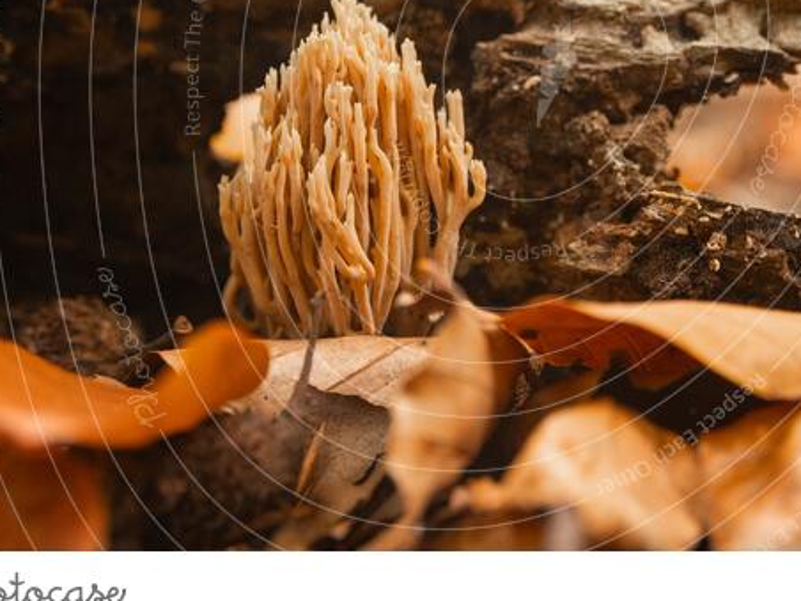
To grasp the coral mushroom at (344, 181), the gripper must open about 40 millimetres.
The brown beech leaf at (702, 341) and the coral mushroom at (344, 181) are 66 millimetres apart.
